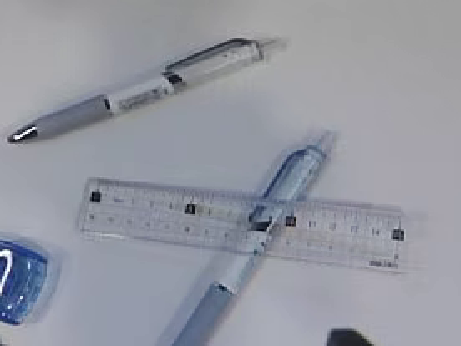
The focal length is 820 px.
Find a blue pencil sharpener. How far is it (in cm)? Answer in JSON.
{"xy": [2, 274], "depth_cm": 39.3}
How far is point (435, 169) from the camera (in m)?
0.405
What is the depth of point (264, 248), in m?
0.397
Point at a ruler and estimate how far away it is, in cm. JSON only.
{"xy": [339, 233], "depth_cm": 39.4}
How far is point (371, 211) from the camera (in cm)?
39.9
